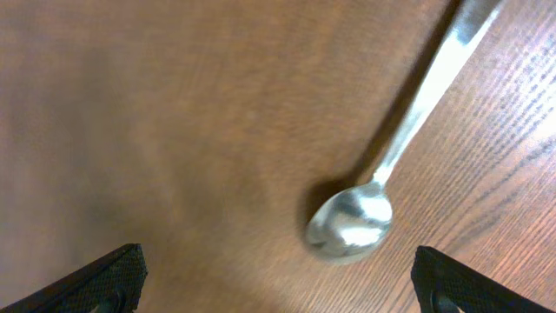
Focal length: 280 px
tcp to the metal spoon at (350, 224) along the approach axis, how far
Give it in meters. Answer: 0.070
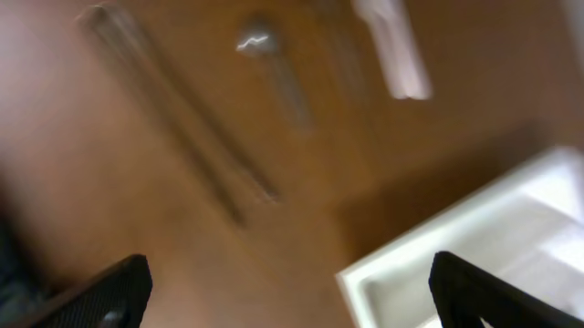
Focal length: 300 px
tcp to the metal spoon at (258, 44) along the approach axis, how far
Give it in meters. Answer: 0.240
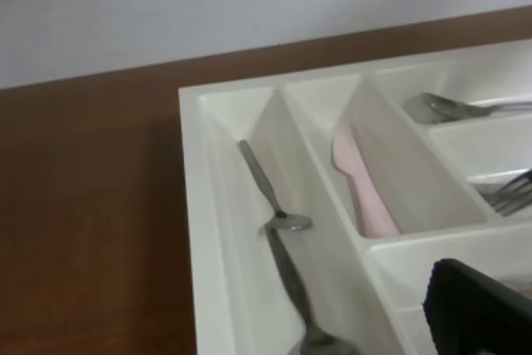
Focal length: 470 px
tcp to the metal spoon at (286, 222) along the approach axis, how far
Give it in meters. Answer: 0.201
